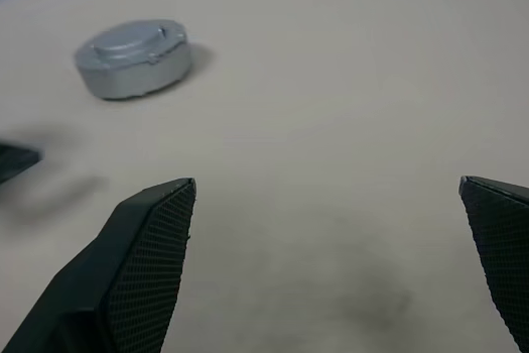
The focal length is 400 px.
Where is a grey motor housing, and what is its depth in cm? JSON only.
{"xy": [136, 59], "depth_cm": 29.0}
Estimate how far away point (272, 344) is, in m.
0.144
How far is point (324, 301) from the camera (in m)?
0.154
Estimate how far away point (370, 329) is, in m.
0.143
